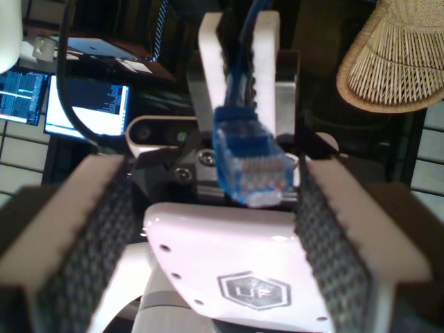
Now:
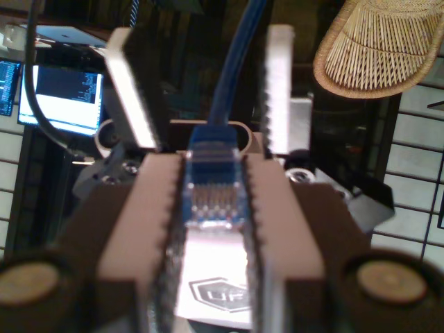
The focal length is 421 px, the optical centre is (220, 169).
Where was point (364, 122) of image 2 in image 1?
[387, 138]
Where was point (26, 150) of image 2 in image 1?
[51, 159]
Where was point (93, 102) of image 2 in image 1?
[117, 113]
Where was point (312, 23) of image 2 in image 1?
[335, 39]
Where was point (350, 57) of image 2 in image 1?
[374, 71]
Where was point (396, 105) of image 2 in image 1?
[421, 122]
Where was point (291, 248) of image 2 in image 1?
moved
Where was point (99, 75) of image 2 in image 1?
[124, 87]
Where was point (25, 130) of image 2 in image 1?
[51, 139]
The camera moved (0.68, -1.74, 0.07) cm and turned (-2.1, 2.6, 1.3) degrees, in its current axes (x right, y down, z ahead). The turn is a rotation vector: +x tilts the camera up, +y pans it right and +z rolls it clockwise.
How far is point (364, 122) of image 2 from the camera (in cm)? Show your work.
Match in image 1: (387, 138)
Lens distortion: small
Corrected for the turn = (387, 138) rotated by (2.1, -2.6, -1.3) degrees = (365, 120)
Parallax in y = 120 - 122 = -2 px, too small to triangulate
Estimated depth ~ 237.9 cm
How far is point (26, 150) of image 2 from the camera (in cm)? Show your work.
Match in image 1: (51, 159)
Lens distortion: small
Corrected for the turn = (51, 159) rotated by (2.1, -2.6, -1.3) degrees = (28, 147)
Parallax in y = 147 - 150 = -3 px, too small to triangulate
Estimated depth ~ 238.6 cm
